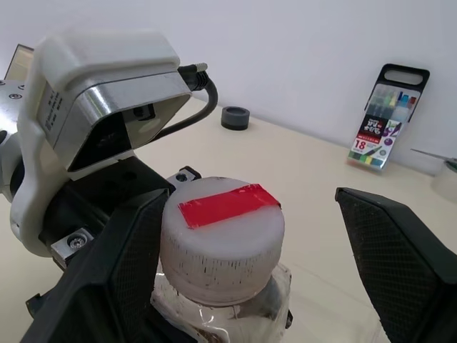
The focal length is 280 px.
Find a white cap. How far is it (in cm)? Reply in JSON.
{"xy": [218, 264], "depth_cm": 8.2}
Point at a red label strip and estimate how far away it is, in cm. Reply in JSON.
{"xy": [201, 212], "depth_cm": 9.2}
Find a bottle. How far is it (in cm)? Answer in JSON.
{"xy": [223, 285], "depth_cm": 8.6}
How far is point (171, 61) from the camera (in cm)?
9.7
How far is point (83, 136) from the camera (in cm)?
8.1
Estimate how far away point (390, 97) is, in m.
0.509
